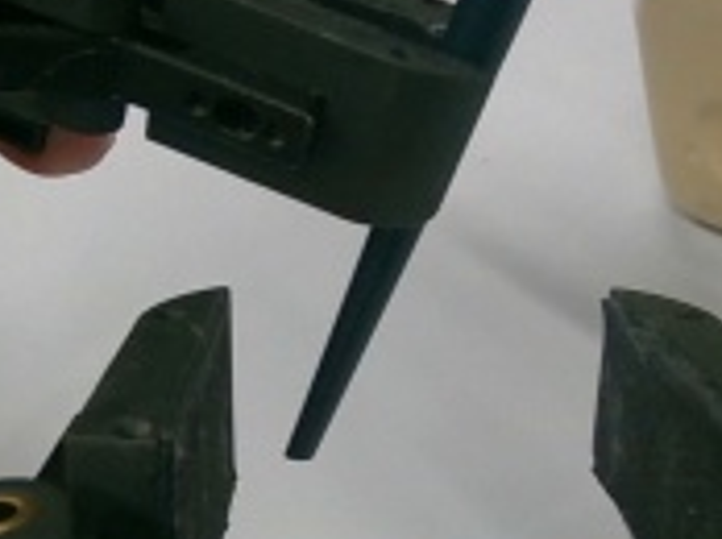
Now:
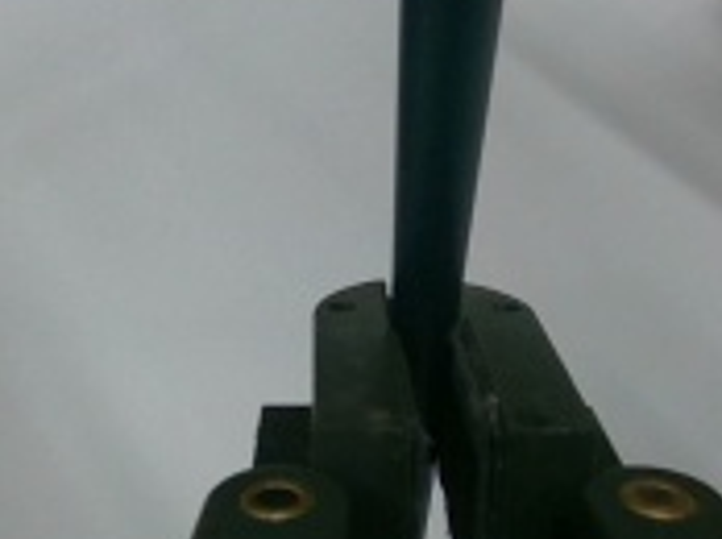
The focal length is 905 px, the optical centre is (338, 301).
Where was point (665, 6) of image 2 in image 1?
[624, 219]
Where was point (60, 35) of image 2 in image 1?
[134, 280]
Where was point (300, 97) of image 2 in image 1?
[328, 318]
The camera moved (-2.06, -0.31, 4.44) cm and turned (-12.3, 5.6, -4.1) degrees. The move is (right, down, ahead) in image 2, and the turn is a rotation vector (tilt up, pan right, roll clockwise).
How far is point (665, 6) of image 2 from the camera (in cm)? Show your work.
In image 1: (624, 219)
Lens distortion: small
Corrected for the turn = (624, 219) rotated by (12.3, -5.6, 4.1) degrees = (551, 39)
Disparity in x = 551 - 665 = -114 px
Pixels from centre = 551 - 338 = 213 px
Depth = (focal length * move right - pixels from centre * move ahead) / disparity = (905 * (-2.06) - 213 * 4.44) / (-114) = (-1864.3 - 945.72) / (-114) = -2810.02 / (-114) = 24.6 cm
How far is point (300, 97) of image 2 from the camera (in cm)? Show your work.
In image 1: (328, 318)
Lens distortion: small
Corrected for the turn = (328, 318) rotated by (12.3, -5.6, 4.1) degrees = (244, 117)
Disparity in x = 244 - 300 = -56 px
Pixels from centre = 244 - 338 = -94 px
Depth = (focal length * move right - pixels from centre * move ahead) / disparity = (905 * (-2.06) - (-94) * 4.44) / (-56) = (-1864.3 - (-417.36)) / (-56) = -1446.94 / (-56) = 25.8 cm
